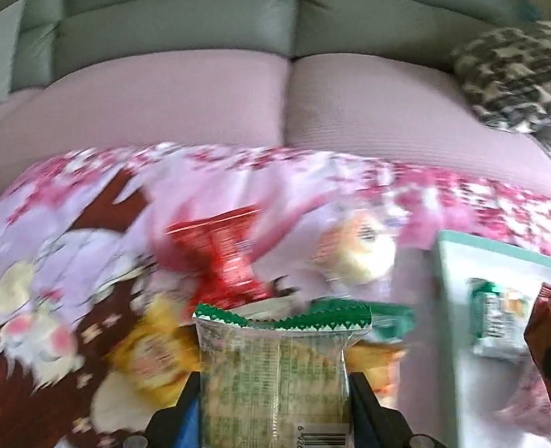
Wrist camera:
Input: how far is the yellow bag at (x=153, y=362) from the red packet at (x=224, y=253) in real life
Output: Roughly 9.6 cm.
Input: Estimate depth: the pale round bun at (x=355, y=250).
Output: Roughly 25.9 cm.
Input: The yellow bag at (x=153, y=362) — depth?
Output: Roughly 17.8 cm.
Input: How far does the camera sit from the teal-rimmed tray at (x=527, y=261)?
Output: Roughly 29.0 cm.
